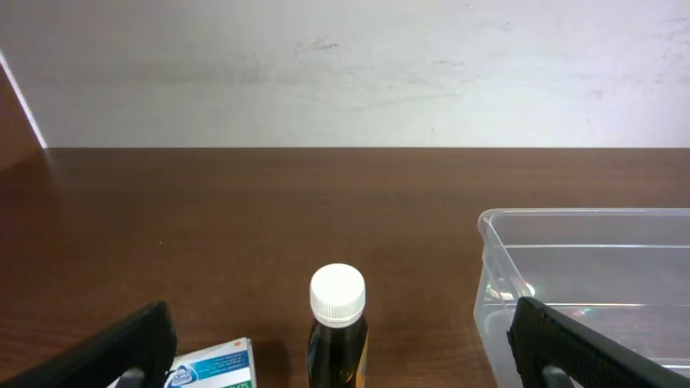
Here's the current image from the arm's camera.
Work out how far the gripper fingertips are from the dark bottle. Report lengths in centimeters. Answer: approx. 10.6 cm
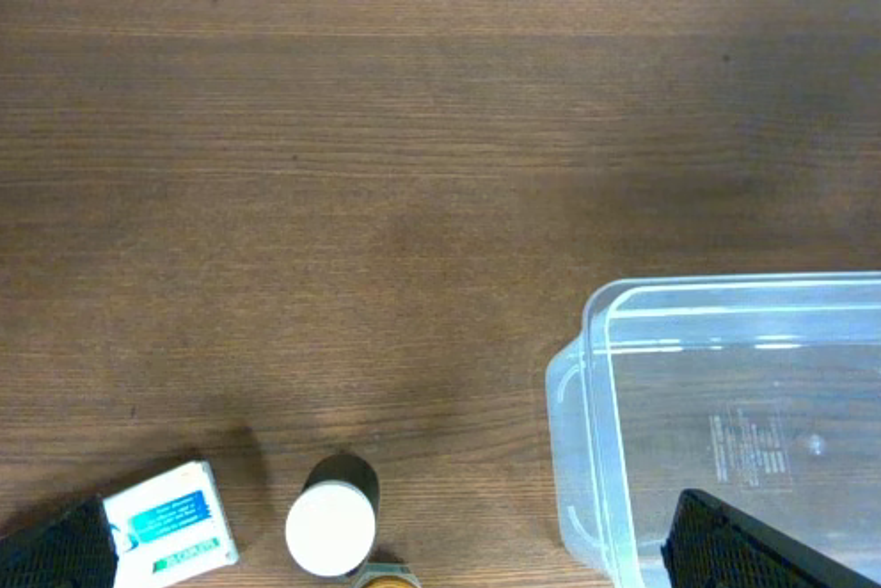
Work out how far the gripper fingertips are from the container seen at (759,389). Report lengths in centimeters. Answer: approx. 31.0 cm
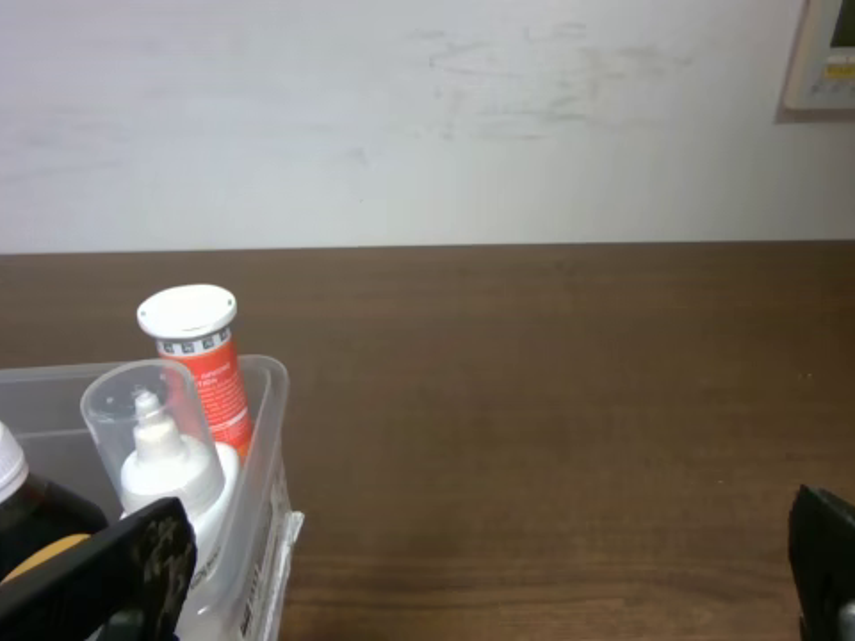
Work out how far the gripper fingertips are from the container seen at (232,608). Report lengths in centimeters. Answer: approx. 12.0 cm
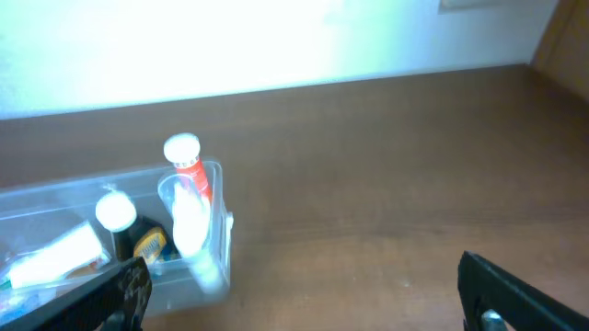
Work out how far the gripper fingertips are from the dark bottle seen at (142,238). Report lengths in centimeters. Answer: approx. 26.5 cm
